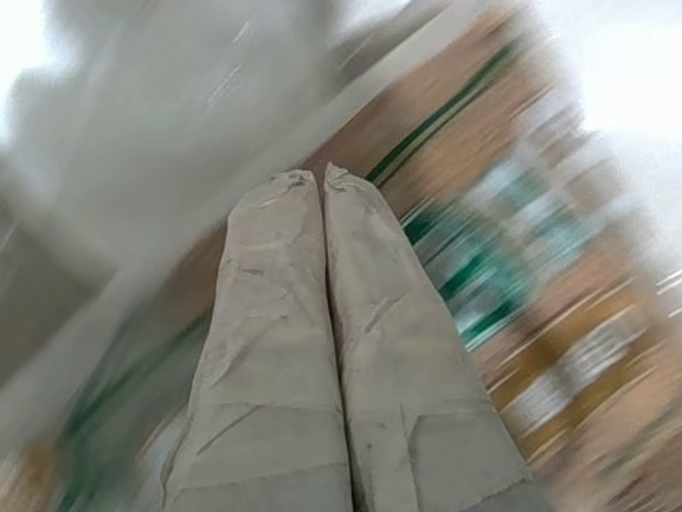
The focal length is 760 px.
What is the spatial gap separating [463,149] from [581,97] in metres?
0.09

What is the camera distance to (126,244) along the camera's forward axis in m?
0.24

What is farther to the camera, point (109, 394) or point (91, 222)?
point (91, 222)

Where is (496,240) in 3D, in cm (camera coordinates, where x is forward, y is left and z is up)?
(20.5, -3.9, 0.4)

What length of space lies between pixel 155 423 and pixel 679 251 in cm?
21.7

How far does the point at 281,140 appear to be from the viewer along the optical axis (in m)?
0.23

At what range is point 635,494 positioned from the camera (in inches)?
8.45

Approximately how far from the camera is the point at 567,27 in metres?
0.27

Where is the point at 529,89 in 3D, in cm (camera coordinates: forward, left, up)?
(22.4, -5.3, 4.7)

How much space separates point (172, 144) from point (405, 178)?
7.5cm

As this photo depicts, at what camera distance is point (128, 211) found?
238mm

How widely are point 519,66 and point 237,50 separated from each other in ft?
0.27

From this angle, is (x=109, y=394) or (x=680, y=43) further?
(x=680, y=43)

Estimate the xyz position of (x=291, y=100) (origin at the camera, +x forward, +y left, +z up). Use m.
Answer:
(0.232, 0.016, 0.048)

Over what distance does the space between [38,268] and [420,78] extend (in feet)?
0.49

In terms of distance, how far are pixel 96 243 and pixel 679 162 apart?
0.21 m

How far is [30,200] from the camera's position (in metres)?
0.26

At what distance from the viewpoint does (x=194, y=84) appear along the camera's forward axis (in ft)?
0.74

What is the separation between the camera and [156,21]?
0.22 m

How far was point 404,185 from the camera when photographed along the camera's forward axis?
0.660ft
